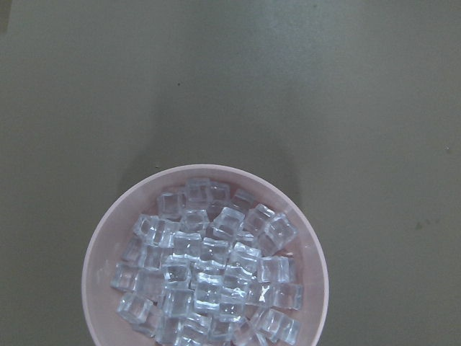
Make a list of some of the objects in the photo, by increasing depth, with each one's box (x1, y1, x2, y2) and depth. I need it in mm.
- clear plastic cube: [194, 272, 223, 313]; 284 mm
- pink bowl: [81, 164, 328, 346]; 290 mm
- clear plastic cube: [161, 288, 194, 318]; 292 mm
- clear plastic cube: [161, 256, 191, 288]; 296 mm
- clear plastic cube: [134, 270, 165, 302]; 299 mm
- clear plastic cube: [273, 283, 303, 310]; 299 mm
- clear plastic cube: [173, 231, 202, 261]; 299 mm
- clear plastic cube: [117, 293, 153, 324]; 300 mm
- clear plastic cube: [200, 237, 229, 268]; 300 mm
- clear plastic cube: [257, 256, 295, 283]; 301 mm
- clear plastic cube: [229, 242, 261, 274]; 301 mm
- clear plastic cube: [180, 210, 210, 234]; 305 mm
- clear plastic cube: [110, 262, 138, 291]; 305 mm
- clear plastic cube: [212, 207, 244, 241]; 306 mm
- clear plastic cube: [184, 177, 212, 209]; 307 mm
- clear plastic cube: [243, 204, 275, 236]; 309 mm
- clear plastic cube: [157, 191, 185, 220]; 309 mm
- clear plastic cube: [122, 234, 143, 263]; 312 mm
- clear plastic cube: [229, 189, 255, 214]; 313 mm

